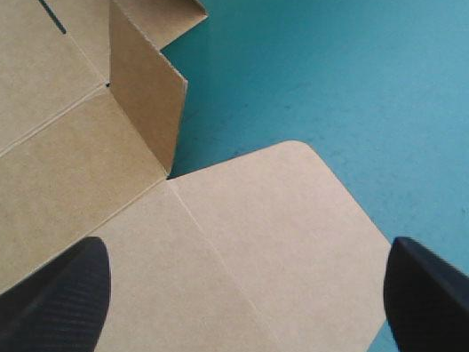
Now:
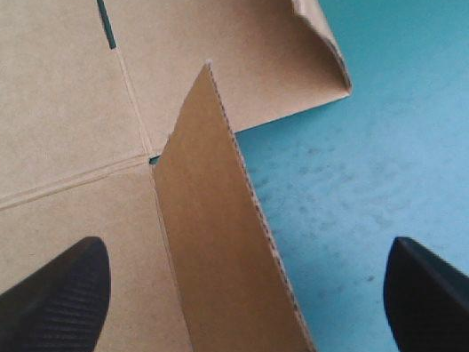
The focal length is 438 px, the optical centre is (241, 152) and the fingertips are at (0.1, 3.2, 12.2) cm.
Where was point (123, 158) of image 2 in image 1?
[90, 89]
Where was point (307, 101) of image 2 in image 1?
[185, 27]
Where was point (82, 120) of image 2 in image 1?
[60, 77]
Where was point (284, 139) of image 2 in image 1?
[180, 51]
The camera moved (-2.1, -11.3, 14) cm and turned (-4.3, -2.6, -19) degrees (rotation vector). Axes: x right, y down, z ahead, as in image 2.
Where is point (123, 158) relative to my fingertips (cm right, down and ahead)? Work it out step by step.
In image 1: (90, 89)
Lens distortion: small
Corrected for the turn = (90, 89) rotated by (4.3, 2.6, 19) degrees = (143, 14)
Disparity in y = 14 - 158 = -144 px
Pixels from centre = 14 - 152 = -138 px
Depth = (focal length * move down - pixels from centre * move ahead) / disparity = (438 * (-11.3) - (-138) * 14) / (-144) = (-4949.4 - (-1932)) / (-144) = -3017.4 / (-144) = 21.0 cm
Right of the camera = (x - centre x) * depth / focal length = (123 - 241) * 21.0 / 438 = -5.7 cm
Down from the camera = (y - centre y) * depth / focal length = (158 - 152) * 21.0 / 438 = 0.3 cm
Offset = (right, down, depth) - fingertips = (-5.7, 0.3, 21.0) - (0.1, 3.2, 12.2) = (-5.8, -2.9, 8.8) cm
Would closing now pinch that exact spot? no
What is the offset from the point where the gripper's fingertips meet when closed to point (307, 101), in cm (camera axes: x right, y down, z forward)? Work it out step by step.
In image 1: (185, 27)
Lens distortion: small
Corrected for the turn = (185, 27) rotated by (4.3, 2.6, 19) degrees = (254, -17)
Disparity in y = -17 - 101 = -118 px
Pixels from centre = -17 - 152 = -169 px
Depth = (focal length * move down - pixels from centre * move ahead) / disparity = (438 * (-11.3) - (-169) * 14) / (-118) = (-4949.4 - (-2366)) / (-118) = -2583.4 / (-118) = 21.9 cm
Right of the camera = (x - centre x) * depth / focal length = (307 - 241) * 21.9 / 438 = 3.3 cm
Down from the camera = (y - centre y) * depth / focal length = (101 - 152) * 21.9 / 438 = -2.5 cm
Offset = (right, down, depth) - fingertips = (3.3, -2.5, 21.9) - (0.1, 3.2, 12.2) = (3.2, -5.7, 9.7) cm
Would closing now pinch that exact spot? no
